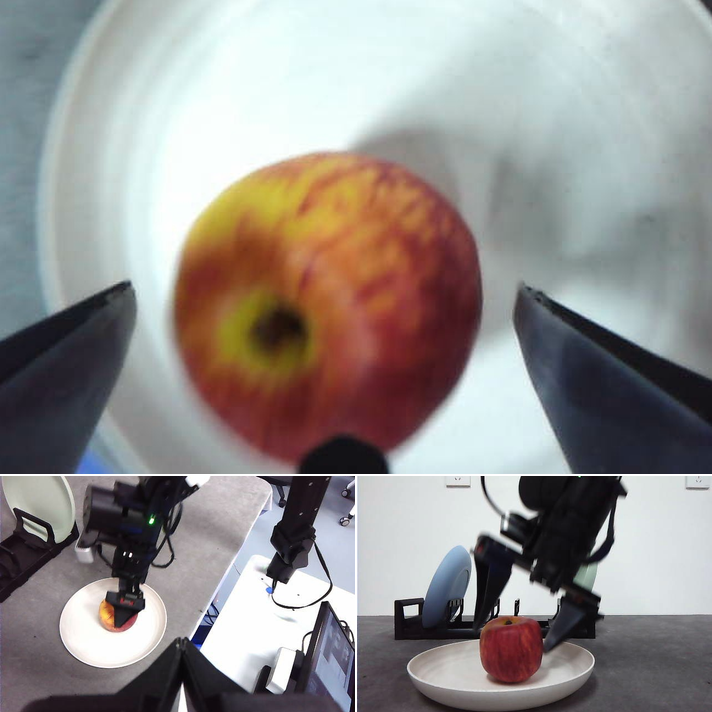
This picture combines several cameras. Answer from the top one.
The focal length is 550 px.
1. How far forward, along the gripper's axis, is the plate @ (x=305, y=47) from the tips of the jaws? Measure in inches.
2
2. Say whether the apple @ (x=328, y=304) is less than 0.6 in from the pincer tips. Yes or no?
no
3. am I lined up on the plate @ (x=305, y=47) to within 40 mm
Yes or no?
no
